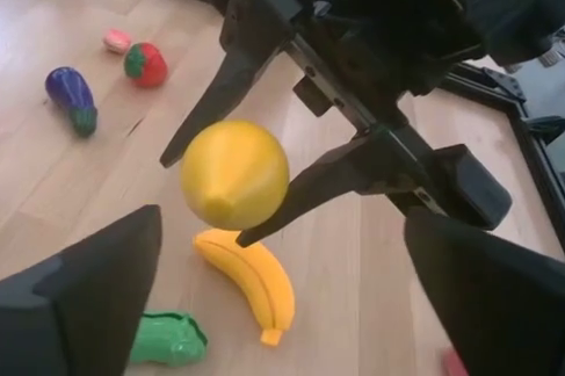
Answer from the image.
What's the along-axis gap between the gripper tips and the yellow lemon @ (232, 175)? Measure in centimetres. 2.9
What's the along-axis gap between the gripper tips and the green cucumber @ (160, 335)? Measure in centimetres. 8.4
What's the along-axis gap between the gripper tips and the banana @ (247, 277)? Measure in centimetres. 13.3
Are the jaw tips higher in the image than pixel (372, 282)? yes
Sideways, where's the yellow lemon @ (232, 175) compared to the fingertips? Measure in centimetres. left: 1.3
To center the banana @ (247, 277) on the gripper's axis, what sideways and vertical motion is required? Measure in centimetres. left: 0.5 / down: 11.8
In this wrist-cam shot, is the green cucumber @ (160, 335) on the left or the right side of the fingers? left
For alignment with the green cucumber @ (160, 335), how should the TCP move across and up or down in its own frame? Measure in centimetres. left: 6.0 / down: 12.5
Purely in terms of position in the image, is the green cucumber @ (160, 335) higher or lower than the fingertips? lower
